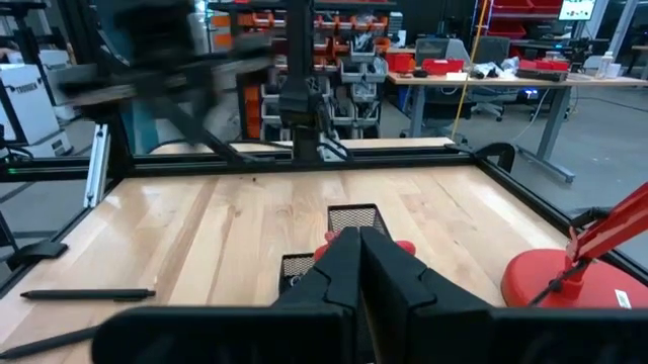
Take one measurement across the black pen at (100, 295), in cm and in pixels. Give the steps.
True span ≈ 14.2 cm
Edges: (21, 295), (154, 295)
Span in pixels = 154 - 21 = 133 px
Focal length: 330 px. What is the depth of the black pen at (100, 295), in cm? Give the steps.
Distance from the camera = focal length * true span / span in pixels = 330 * 14.2 / 133 = 35.2 cm
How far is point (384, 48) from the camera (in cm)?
209.2
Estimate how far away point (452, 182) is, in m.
0.62
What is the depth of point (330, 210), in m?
0.36
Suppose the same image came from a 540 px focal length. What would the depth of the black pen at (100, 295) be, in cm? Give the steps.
Distance from the camera = focal length * true span / span in pixels = 540 * 14.2 / 133 = 57.7 cm
